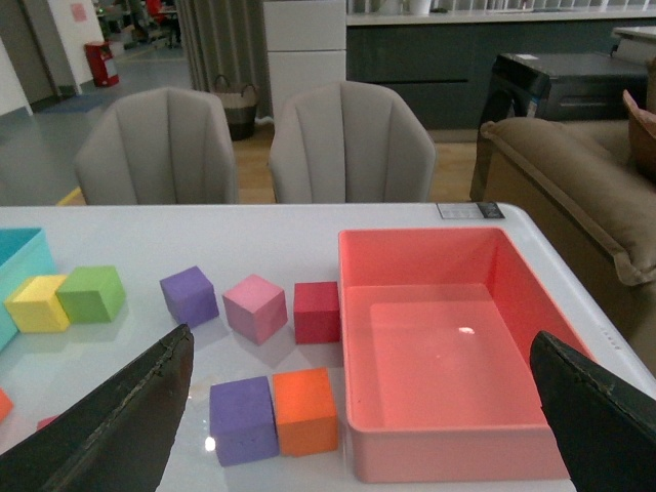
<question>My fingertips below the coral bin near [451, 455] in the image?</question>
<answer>no</answer>
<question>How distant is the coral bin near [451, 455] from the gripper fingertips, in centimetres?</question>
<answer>32.8</answer>
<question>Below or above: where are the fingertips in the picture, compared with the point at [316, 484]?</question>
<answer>above</answer>
